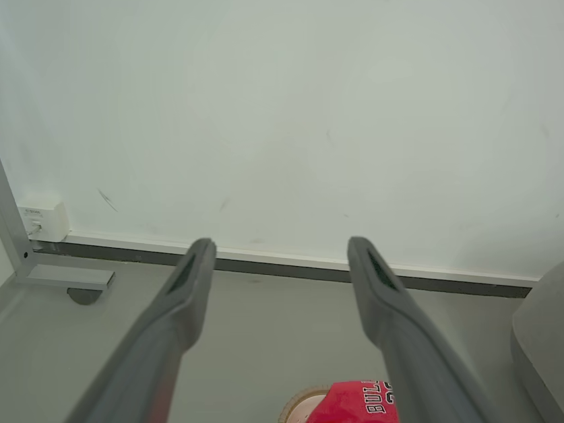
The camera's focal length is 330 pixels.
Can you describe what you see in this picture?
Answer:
Two grey gripper fingers reach over a grey floor beside a pale wall, with a red item with lettering on a round, tan-rimmed object at the bottom of the view.
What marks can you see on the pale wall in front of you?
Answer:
The wall has a few faint scuffs and scratches.
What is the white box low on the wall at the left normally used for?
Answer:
It looks like an electrical outlet box, which is normally used for plugging in electrical devices.
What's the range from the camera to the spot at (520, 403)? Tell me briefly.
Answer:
It's about 61.0 cm away.
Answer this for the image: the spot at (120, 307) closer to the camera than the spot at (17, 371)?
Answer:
No
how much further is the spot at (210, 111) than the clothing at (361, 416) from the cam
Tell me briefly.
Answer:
Close to 20.5 cm.
